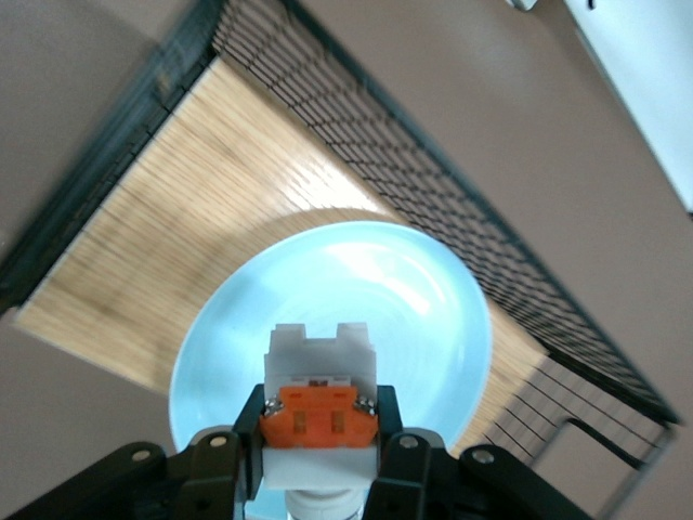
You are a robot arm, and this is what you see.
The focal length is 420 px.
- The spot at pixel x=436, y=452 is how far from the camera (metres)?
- 0.120 m.
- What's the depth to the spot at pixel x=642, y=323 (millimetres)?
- 587 mm.
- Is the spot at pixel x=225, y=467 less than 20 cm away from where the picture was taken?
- Yes.
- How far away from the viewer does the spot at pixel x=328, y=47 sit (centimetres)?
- 10.9 cm.
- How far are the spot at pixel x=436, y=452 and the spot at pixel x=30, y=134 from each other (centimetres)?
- 33.4 cm.
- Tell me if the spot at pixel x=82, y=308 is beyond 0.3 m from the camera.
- No.
